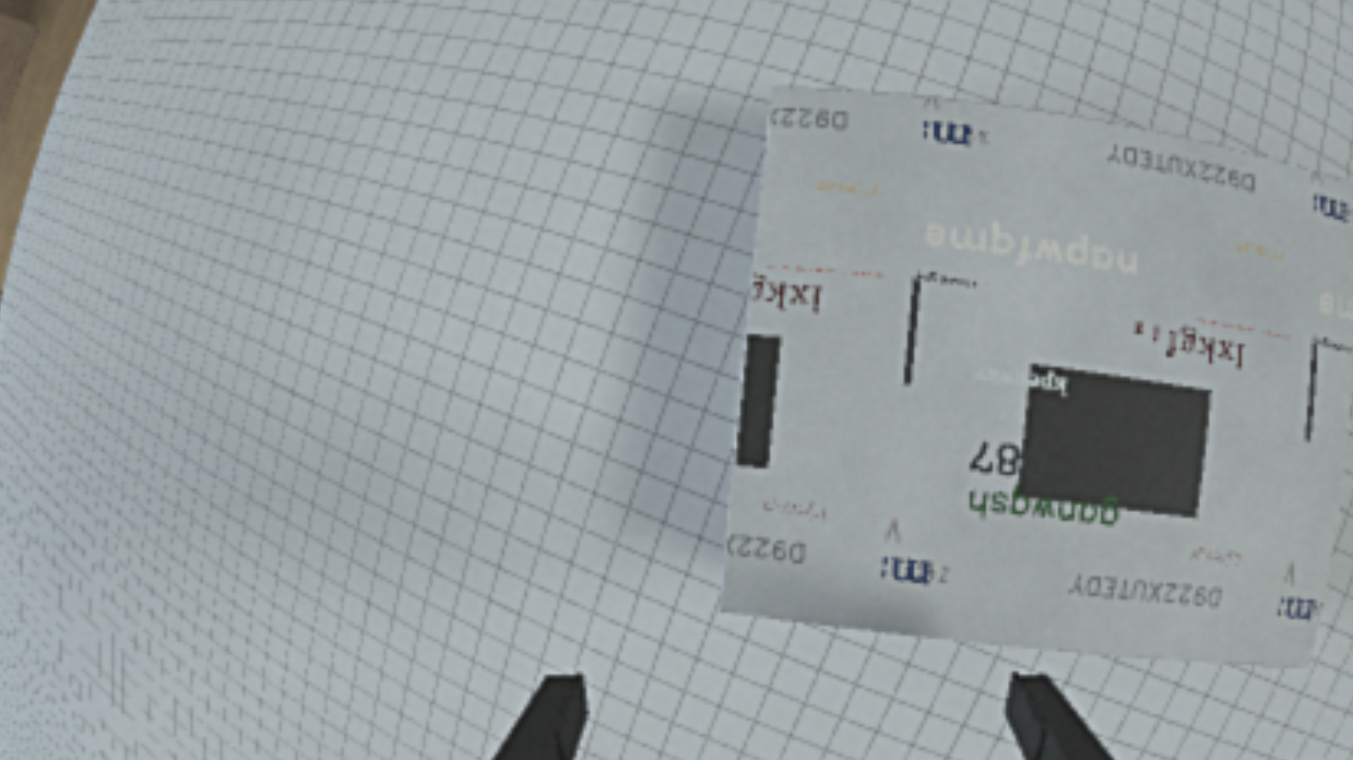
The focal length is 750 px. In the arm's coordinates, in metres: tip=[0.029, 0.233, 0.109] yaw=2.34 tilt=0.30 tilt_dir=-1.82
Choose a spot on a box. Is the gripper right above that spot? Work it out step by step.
Box: pixel (1040, 381)
Spot straight below the gripper: (827, 609)
Offset right in the picture ≈ 0.060 m
Offset up in the picture ≈ 0.076 m
Picture right, in the arm's axes = (cos(yaw), sin(yaw)) = (cos(2.34), sin(2.34)) = (-0.696, 0.718)
Picture up, in the arm's axes = (-sin(yaw), cos(yaw)) = (-0.718, -0.696)
Move = offset right · picture right + offset up · picture up = 0.060 · (-0.696, 0.718) + 0.076 · (-0.718, -0.696) = (-0.096, -0.010) m
Target = tip + move = (0.029, 0.233) + (-0.096, -0.010) = (-0.067, 0.223) m
Distance to move = √((-0.096)² + (-0.010)²) = 0.097 m
Lined up (within 0.02 m)? 0.097 ≥ 0.02, so no
